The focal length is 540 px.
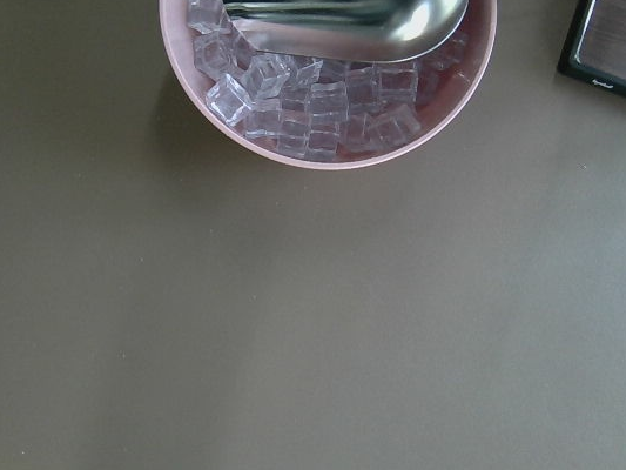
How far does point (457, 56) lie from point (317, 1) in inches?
3.78

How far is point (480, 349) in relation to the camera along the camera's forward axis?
40.1cm

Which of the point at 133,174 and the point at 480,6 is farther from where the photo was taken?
the point at 133,174

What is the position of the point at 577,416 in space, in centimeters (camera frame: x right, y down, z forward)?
(19.0, 13.1, 40.2)

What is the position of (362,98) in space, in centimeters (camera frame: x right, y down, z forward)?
(3.2, -8.8, 34.6)

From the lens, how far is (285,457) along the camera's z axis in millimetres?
388

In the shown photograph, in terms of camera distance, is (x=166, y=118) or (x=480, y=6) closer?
(x=480, y=6)

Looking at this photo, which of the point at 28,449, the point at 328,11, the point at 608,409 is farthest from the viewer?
the point at 608,409

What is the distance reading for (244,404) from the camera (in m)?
0.39

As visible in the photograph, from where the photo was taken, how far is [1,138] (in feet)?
1.28

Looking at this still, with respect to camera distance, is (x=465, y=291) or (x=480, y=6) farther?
(x=465, y=291)

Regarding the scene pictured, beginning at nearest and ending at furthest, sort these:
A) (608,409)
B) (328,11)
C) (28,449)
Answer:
(328,11)
(28,449)
(608,409)

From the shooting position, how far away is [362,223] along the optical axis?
1.320ft

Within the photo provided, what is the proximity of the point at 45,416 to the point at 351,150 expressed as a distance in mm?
281

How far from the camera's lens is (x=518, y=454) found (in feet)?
1.30

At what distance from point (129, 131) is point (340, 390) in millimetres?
244

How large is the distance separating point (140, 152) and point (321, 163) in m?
0.16

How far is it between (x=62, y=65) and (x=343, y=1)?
0.22 metres

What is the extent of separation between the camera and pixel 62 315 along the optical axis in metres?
0.39

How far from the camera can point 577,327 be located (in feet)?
1.33

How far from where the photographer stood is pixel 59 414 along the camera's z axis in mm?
380

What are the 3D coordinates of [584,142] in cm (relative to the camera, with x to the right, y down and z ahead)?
(20.6, -7.0, 41.7)

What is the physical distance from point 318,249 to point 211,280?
81 mm
